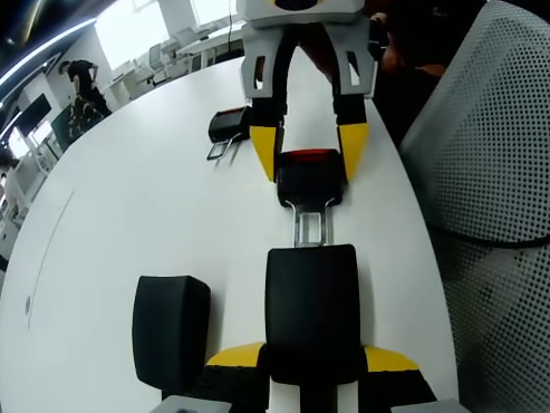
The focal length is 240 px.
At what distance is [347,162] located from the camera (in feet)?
0.559

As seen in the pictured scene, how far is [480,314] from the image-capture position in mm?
105

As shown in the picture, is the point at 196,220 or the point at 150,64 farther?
the point at 150,64

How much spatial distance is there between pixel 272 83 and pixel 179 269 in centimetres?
16.0

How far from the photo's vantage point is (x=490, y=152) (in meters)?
0.109

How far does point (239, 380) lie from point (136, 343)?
9.3 cm

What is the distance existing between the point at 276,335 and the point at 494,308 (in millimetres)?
144

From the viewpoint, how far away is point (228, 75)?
1.519 ft

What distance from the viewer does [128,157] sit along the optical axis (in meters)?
0.336

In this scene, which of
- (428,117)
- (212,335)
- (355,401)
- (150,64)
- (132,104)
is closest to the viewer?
(355,401)

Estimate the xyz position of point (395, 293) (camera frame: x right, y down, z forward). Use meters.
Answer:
(0.073, 0.052, 0.124)

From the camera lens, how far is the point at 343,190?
18.3cm

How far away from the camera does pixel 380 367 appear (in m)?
0.070

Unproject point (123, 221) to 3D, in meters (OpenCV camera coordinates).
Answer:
(-0.179, 0.012, 0.235)

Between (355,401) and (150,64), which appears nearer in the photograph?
(355,401)

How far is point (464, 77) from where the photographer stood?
12.0 cm

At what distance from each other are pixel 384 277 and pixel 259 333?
0.087 meters

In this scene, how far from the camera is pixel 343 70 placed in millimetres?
144

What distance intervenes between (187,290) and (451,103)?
0.237 meters

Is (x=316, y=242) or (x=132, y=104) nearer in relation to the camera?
(x=316, y=242)

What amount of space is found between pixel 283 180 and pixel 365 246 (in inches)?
2.96

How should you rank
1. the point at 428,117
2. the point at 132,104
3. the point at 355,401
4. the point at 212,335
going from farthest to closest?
the point at 132,104, the point at 428,117, the point at 212,335, the point at 355,401

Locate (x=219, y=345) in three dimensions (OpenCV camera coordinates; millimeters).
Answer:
(-39, 87, 130)
